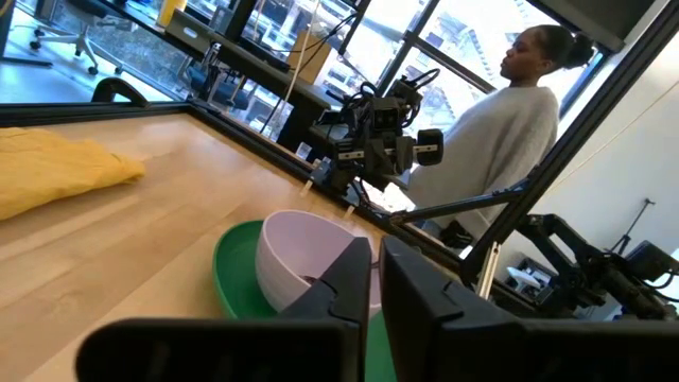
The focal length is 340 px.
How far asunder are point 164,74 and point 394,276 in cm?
346.8

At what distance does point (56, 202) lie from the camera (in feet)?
1.07

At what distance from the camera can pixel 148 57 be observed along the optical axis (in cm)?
295.0

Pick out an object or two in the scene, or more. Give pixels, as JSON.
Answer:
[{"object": "person", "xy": [499, 138]}]

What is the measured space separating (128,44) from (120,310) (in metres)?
3.42

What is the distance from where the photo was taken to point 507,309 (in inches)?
31.21

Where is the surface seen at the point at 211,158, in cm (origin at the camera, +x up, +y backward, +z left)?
(6.5, -61.4, 23.5)

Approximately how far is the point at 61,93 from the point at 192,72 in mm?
861

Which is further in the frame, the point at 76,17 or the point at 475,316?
the point at 76,17

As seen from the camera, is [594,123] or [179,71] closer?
[594,123]

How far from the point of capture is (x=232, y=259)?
1.177ft

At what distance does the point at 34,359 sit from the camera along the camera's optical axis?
20.9cm

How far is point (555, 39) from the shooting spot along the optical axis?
3.823 ft

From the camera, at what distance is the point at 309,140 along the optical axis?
1.09 metres

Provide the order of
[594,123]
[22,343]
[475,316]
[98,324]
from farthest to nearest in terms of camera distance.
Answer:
[594,123], [98,324], [22,343], [475,316]

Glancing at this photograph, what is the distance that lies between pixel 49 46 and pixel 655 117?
4848 millimetres

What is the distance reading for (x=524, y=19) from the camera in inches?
107.64

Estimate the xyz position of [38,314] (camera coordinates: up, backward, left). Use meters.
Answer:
(-0.082, -0.232, 0.207)
